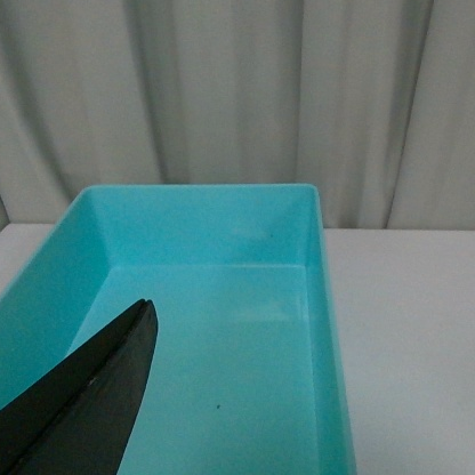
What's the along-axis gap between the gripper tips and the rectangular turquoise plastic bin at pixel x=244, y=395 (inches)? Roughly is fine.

7

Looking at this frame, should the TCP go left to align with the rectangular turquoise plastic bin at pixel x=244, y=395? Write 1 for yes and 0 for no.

1

